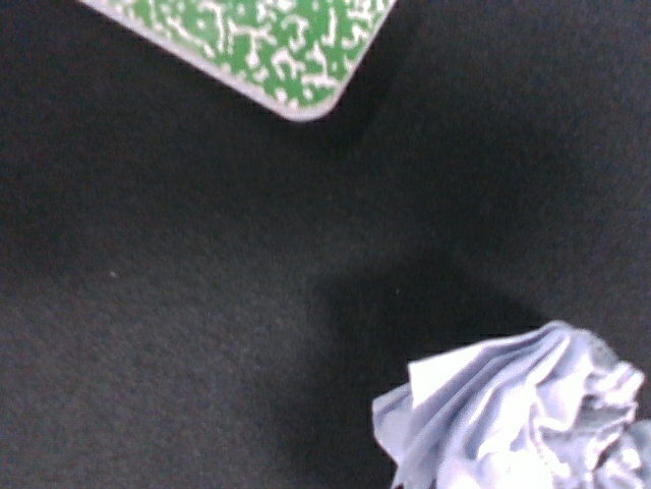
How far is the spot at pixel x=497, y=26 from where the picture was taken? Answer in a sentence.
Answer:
Its depth is about 14.4 centimeters.
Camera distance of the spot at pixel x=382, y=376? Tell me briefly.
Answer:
Close to 14.4 centimeters.
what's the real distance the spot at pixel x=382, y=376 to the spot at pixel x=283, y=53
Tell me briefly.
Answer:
About 7.6 centimeters apart.
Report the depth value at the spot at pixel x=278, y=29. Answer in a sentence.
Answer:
It's roughly 13.6 centimeters from the lens.
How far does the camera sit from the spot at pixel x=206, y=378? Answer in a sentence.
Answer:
It's roughly 14.5 centimeters from the lens.
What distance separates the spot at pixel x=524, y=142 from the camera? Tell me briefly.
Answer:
14.4 centimeters.
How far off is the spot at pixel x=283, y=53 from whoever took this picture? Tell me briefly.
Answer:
Looks like 13.6 centimeters.
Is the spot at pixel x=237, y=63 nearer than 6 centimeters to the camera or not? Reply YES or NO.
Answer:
NO
